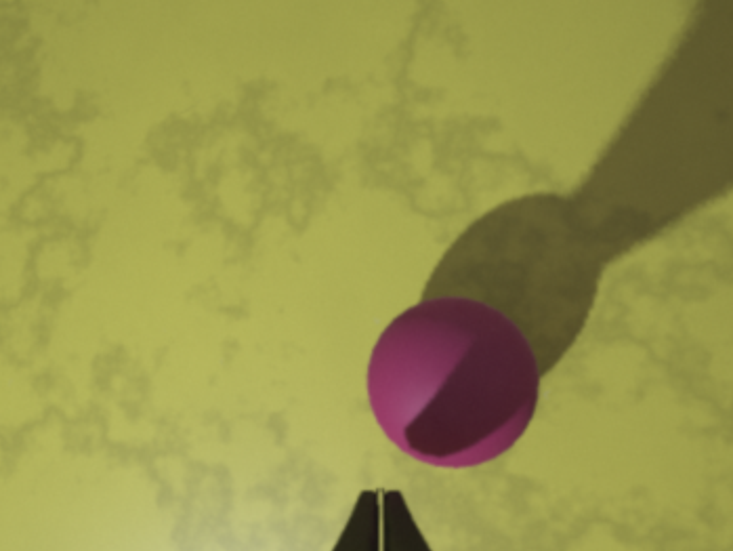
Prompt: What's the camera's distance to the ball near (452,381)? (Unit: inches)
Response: About 6.3 in.

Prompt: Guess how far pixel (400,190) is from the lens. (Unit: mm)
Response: About 228 mm.

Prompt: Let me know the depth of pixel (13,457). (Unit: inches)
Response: About 9.5 in.

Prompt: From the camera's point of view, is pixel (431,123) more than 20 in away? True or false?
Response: False.

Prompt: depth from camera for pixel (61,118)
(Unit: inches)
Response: About 10.1 in.

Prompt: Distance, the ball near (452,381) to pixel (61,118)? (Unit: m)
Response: About 0.211 m.

